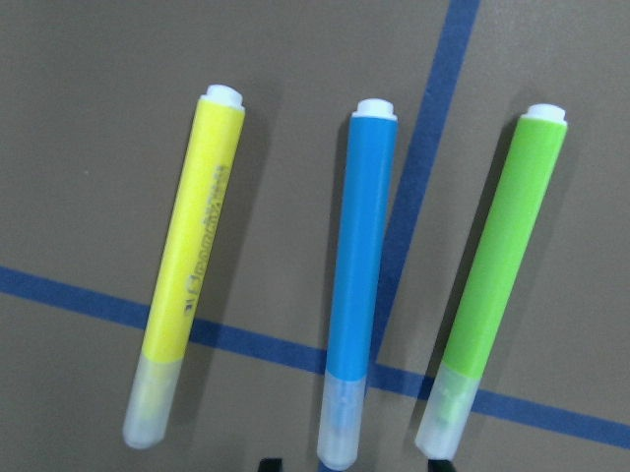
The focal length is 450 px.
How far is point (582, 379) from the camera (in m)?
0.178
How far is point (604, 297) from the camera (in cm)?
17.2
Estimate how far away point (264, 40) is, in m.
0.156
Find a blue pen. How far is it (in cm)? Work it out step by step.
Position in the image: (372, 122)
Opposite edges: (334, 281), (377, 286)
Size in the image = √((377 − 334)² + (286 − 281)²) = 43 px
Actual size ≈ 1.5 cm
Depth = focal length × actual size / size in the image = 450 × 1.5 / 43 = 15.7 cm
